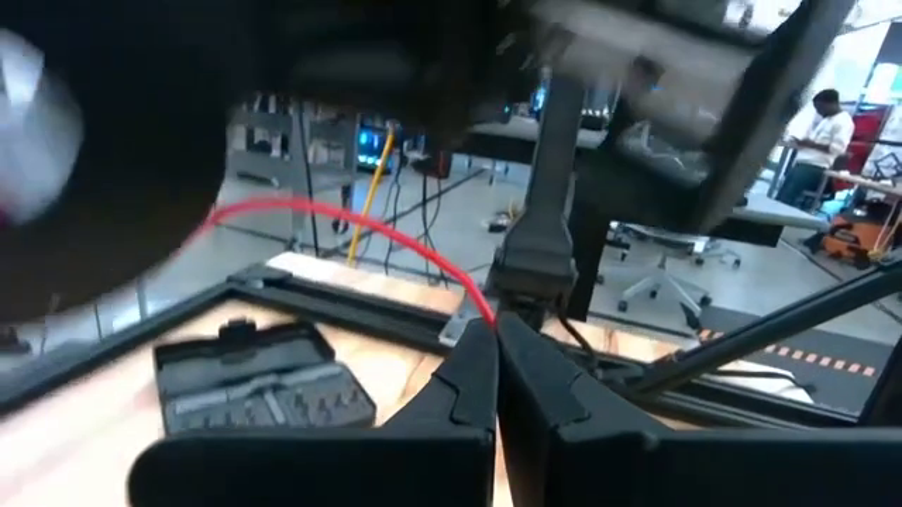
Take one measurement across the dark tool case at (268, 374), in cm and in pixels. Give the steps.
Real size: about 17.5 cm
Opposite edges: (156, 379), (352, 372)
Apparent size = sqrt((352 - 156)^2 + (379 - 372)^2) = 196 px
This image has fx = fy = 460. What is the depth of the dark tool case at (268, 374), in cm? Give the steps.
Depth = focal length * real size / apparent size = 460 * 17.5 / 196 = 41.1 cm
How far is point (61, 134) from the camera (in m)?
0.070
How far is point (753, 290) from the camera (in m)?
3.068
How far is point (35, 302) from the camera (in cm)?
7.6
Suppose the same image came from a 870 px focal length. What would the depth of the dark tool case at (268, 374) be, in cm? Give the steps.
Depth = focal length * real size / apparent size = 870 * 17.5 / 196 = 77.7 cm
